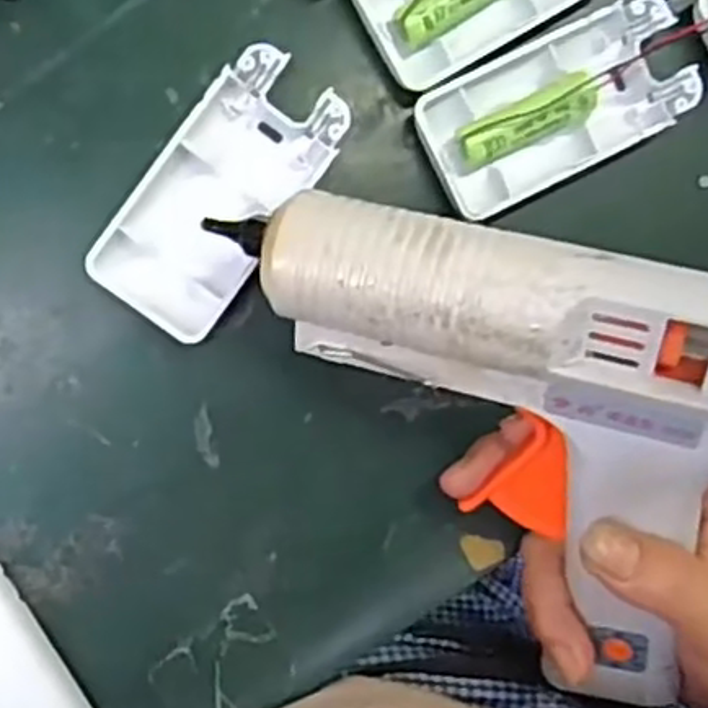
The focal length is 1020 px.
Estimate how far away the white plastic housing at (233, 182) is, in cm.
34.0
